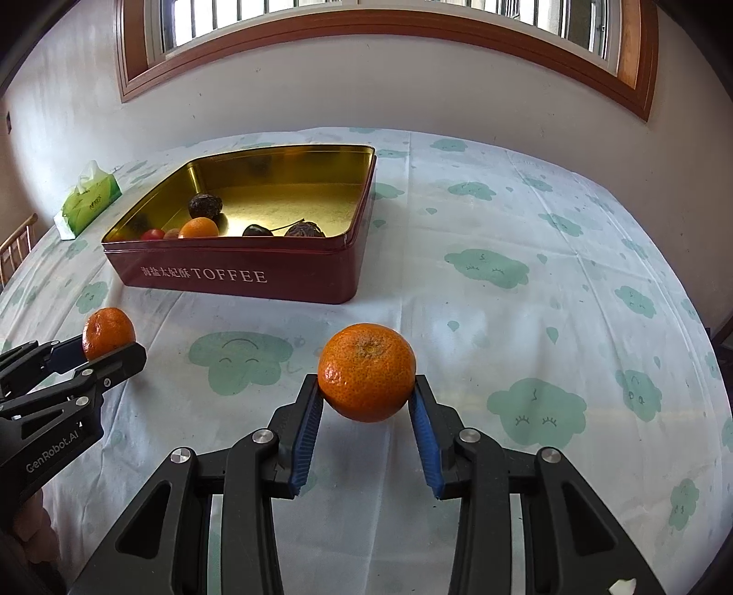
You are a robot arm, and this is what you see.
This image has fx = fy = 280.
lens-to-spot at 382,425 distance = 0.133 metres.
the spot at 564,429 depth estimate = 0.124 metres.
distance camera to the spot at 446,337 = 0.167 metres.
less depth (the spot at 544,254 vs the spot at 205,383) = The spot at 205,383.
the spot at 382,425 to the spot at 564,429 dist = 0.109 metres.
